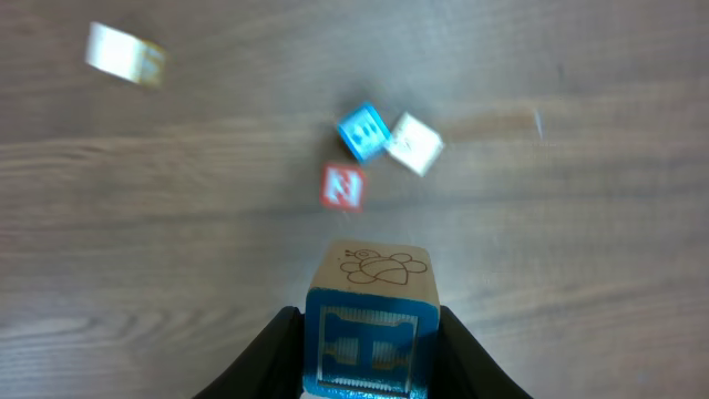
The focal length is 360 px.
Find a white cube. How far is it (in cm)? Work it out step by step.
Pixel: (414, 147)
Opposite edges: (393, 130), (435, 158)
Apparent size = √((435 − 393)² + (158 − 130)²) = 50 px
Actual size ≈ 3.6 cm
Depth = focal length × actual size / apparent size = 360 × 3.6 / 50 = 25.9 cm
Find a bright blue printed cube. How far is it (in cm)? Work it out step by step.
Pixel: (362, 129)
Opposite edges: (352, 113), (377, 152)
Apparent size = √((377 − 352)² + (152 − 113)²) = 46 px
Actual size ≈ 3.3 cm
Depth = focal length × actual size / apparent size = 360 × 3.3 / 46 = 25.8 cm
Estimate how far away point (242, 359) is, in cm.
6.6
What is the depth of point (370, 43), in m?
0.270
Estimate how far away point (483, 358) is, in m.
0.067
